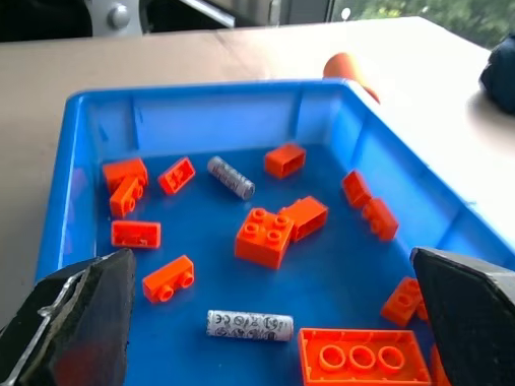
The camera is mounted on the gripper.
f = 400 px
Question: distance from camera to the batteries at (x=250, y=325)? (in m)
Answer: The batteries at (x=250, y=325) appears at a camera distance of 0.21 m.

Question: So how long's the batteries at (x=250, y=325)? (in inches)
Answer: From one end to the other, the batteries at (x=250, y=325) is roughly 2 in.

